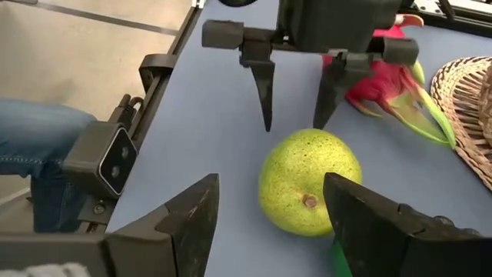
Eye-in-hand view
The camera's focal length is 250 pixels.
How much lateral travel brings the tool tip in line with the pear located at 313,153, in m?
Roughly 0.035 m to the right.
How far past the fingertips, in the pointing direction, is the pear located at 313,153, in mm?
About 60 mm.
